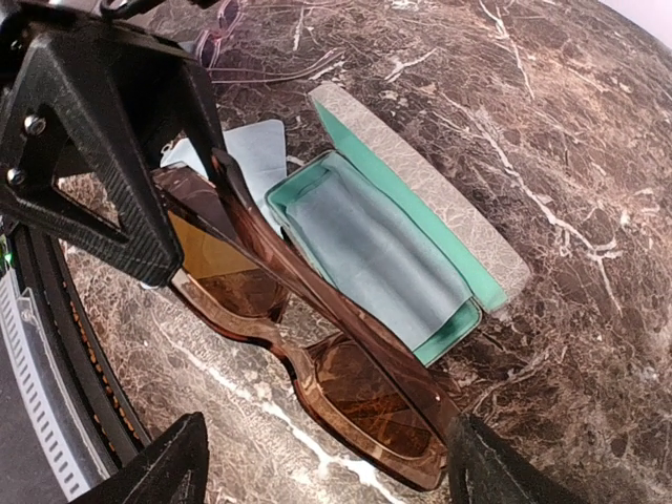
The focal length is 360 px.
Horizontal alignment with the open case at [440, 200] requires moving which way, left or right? right
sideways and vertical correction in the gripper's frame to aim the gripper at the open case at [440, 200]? 5.2 cm to the right and 4.1 cm up
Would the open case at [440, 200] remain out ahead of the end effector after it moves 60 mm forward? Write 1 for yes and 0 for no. 1
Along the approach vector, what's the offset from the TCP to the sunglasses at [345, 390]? 1.9 cm
